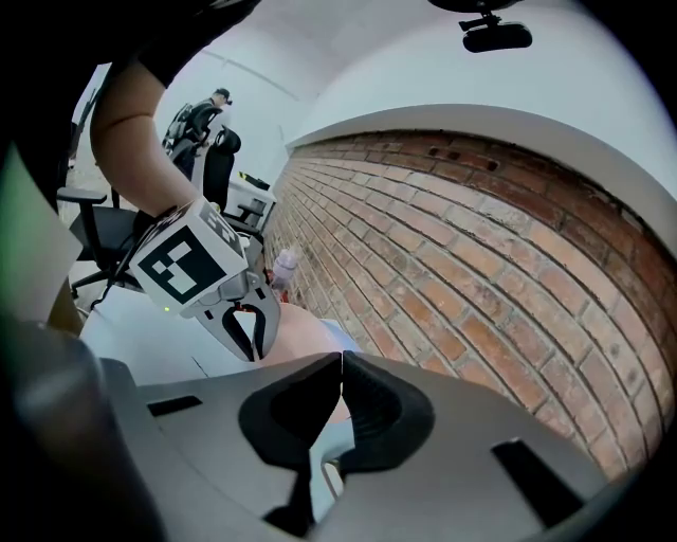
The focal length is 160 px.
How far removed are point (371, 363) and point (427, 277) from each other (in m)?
0.363

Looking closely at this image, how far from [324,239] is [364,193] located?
0.966 feet

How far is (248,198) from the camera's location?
180.4cm

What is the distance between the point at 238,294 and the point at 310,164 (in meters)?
1.558

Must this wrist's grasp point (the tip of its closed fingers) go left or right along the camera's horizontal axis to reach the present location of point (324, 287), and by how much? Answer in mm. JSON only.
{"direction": "left", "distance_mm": 62}

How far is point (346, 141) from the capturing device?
3.010 feet

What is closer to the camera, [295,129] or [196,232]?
[196,232]

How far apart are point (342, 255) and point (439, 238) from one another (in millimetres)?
376

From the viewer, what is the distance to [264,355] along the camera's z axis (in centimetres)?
18.8

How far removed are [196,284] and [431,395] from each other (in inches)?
6.59

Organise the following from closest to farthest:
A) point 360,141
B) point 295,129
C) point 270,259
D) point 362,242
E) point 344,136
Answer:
point 362,242 < point 360,141 < point 344,136 < point 270,259 < point 295,129

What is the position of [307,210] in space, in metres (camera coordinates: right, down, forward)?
(-0.225, -0.423, 1.052)

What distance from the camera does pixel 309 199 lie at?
1.077 m

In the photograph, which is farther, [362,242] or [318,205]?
[318,205]

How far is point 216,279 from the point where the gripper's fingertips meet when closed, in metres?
0.105

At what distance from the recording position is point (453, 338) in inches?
11.88

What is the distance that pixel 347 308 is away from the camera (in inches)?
22.09

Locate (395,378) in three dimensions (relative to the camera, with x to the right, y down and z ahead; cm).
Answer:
(2.6, 5.1, 6.6)

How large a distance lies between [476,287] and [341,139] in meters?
1.268

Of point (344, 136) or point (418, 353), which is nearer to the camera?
point (418, 353)

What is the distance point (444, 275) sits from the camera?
353mm

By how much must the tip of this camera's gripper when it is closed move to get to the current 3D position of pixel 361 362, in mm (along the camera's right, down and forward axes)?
(20, 3, -15)

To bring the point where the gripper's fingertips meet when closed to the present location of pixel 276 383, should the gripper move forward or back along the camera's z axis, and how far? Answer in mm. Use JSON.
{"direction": "back", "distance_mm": 48}

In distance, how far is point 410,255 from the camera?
0.435 metres

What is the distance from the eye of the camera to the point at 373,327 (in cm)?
46.4

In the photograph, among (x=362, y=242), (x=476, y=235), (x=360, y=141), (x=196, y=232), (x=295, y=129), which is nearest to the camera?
(x=196, y=232)

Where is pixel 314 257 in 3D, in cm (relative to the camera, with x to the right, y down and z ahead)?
(-13.0, -7.1, 81.4)
